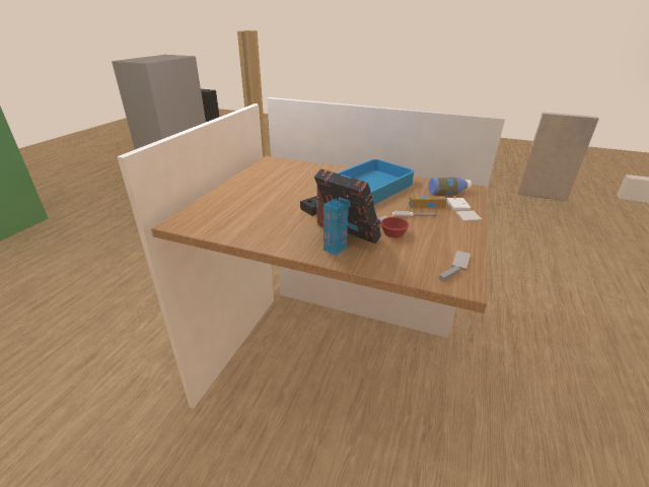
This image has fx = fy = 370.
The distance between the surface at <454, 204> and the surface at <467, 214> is 7 centimeters.
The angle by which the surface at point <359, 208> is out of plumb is 26 degrees.
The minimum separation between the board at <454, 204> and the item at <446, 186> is 3 centimeters.
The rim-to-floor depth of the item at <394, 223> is 3 centimeters.
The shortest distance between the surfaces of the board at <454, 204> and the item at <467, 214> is 1 centimeter.
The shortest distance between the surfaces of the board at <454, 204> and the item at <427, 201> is 2 centimeters.
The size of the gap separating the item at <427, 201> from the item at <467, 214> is 4 centimeters.
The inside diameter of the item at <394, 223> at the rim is 7 centimeters.
